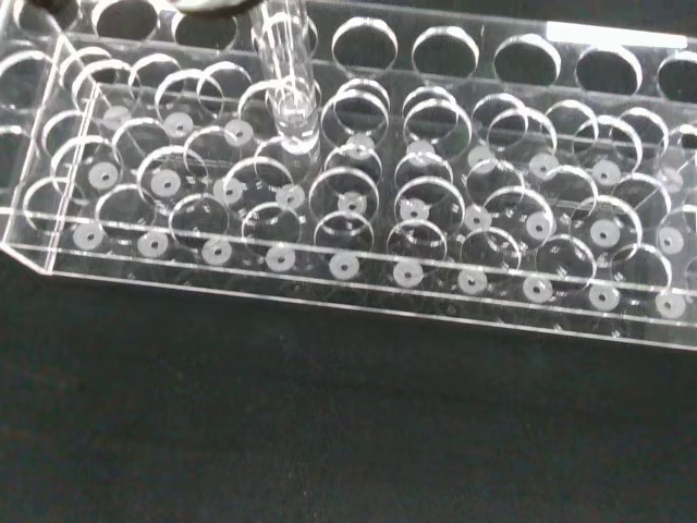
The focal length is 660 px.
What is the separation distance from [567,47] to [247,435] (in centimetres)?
16.5

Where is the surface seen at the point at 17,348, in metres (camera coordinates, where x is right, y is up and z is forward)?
(-0.121, -0.031, 0.244)

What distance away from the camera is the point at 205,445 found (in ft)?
0.769

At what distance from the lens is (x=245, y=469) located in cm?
23.2

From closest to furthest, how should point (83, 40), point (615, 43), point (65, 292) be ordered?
point (615, 43)
point (83, 40)
point (65, 292)

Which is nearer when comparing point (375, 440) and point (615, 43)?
point (615, 43)

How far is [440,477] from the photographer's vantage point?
232mm

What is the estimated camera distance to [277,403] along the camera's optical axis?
9.39 inches

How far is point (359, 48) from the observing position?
24.1 centimetres

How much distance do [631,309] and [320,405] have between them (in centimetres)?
11.8

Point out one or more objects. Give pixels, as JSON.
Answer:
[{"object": "clear test tube", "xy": [286, 77]}]

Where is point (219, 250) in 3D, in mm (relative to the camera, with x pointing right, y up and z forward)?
(-50, 5, 251)

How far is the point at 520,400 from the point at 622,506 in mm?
48

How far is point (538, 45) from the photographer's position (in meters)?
0.200

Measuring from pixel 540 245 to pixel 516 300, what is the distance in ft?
0.073

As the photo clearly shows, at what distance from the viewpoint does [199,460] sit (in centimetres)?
23.3

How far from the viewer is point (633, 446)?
0.772ft

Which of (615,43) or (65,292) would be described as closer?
(615,43)
